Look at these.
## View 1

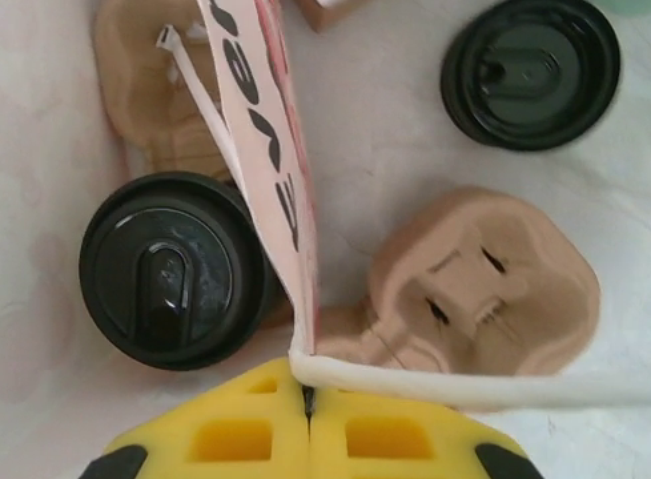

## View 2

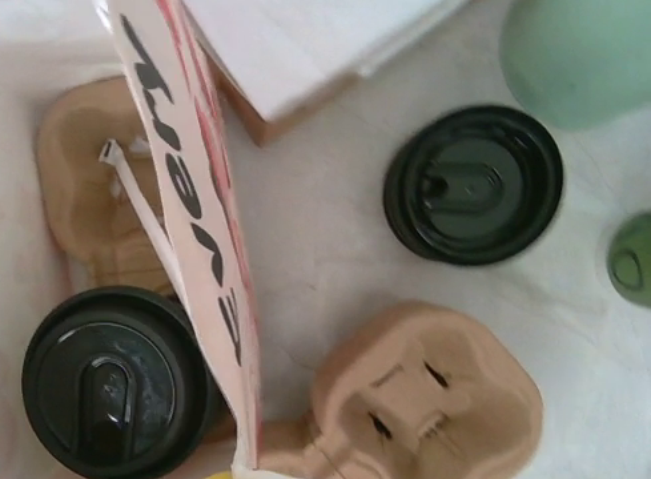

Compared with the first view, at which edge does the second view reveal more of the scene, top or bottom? top
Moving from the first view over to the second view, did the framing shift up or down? up
